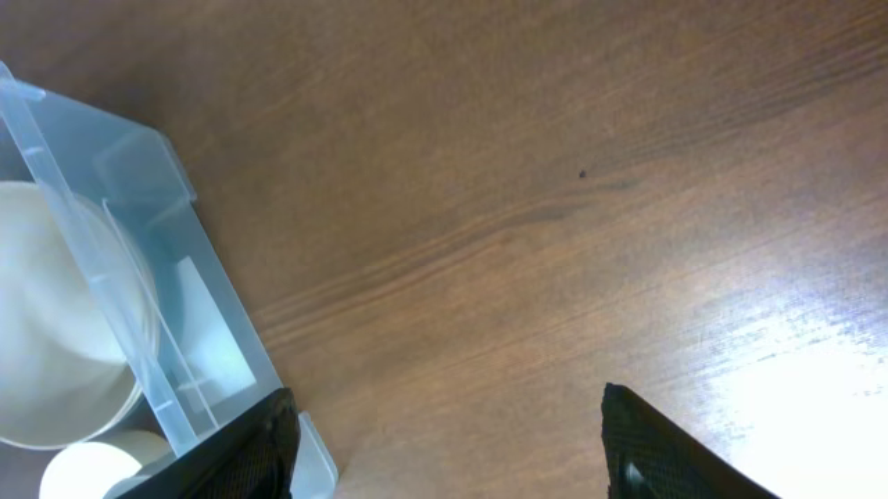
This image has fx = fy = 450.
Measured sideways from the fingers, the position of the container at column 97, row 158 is 0.231 metres to the left.
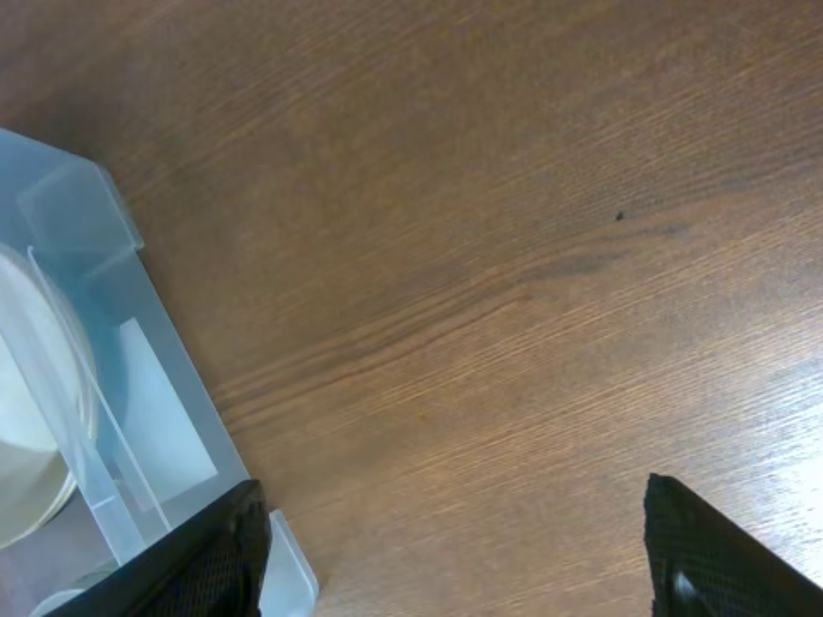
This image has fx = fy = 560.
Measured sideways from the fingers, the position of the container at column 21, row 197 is 0.231 metres to the left.
